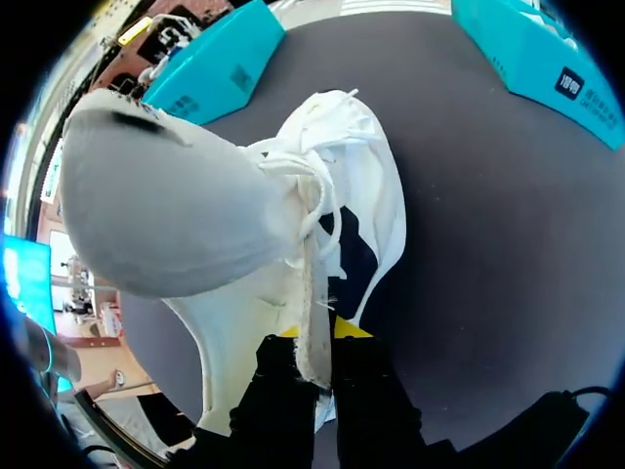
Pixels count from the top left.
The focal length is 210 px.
Work out how much farther the spot at (283, 99) lies from the camera than the spot at (380, 88) does. Measure in centimeters.
5.0 centimetres

From the camera's point of view, which is nearer: the spot at (238, 81) or the spot at (229, 109)?
the spot at (238, 81)

How far into the scene is the spot at (425, 272), counting from the camera (centimeters)?
16.0 centimetres

Using depth, how far is the spot at (425, 272) from the spot at (229, 109) (centimeters)?
38.5 centimetres

distance from camera to the spot at (492, 210) (centimeters)?
14.3 centimetres

Report the depth value at the spot at (379, 293). Measure in centimeters.
17.1 centimetres

Please compute the straight-line distance between the spot at (238, 81) and the spot at (379, 293). Measure in centimeters.
36.7 centimetres

